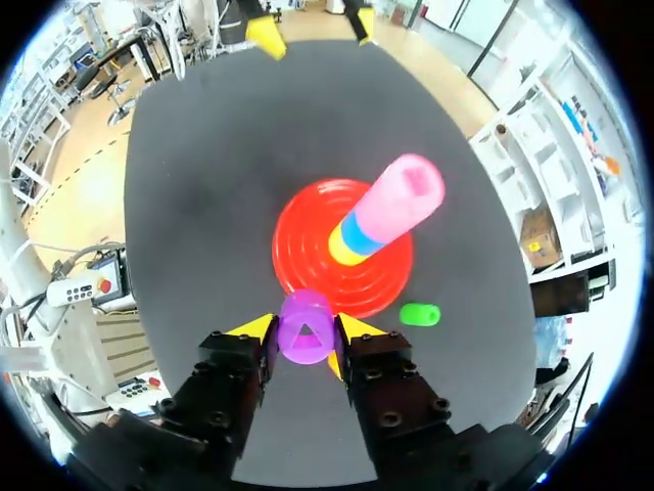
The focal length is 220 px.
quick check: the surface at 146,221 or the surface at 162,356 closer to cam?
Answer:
surface at 162,356
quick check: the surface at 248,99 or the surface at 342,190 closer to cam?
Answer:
surface at 342,190
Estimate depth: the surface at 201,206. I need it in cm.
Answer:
25.8
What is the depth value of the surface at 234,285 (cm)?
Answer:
23.9
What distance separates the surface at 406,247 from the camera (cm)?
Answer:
24.8
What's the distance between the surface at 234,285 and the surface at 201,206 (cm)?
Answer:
11.5
